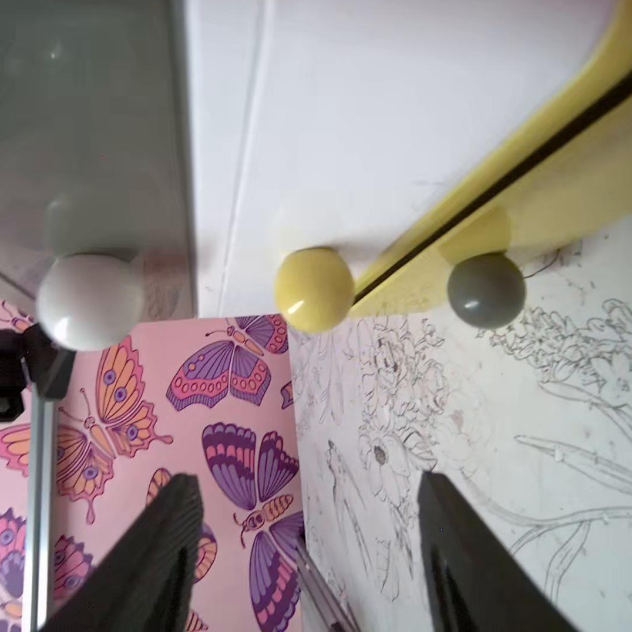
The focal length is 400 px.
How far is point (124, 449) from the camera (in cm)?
65.2
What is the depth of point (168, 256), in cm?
12.6
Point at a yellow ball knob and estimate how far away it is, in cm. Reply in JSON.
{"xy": [315, 278], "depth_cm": 13.3}
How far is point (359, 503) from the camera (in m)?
0.398
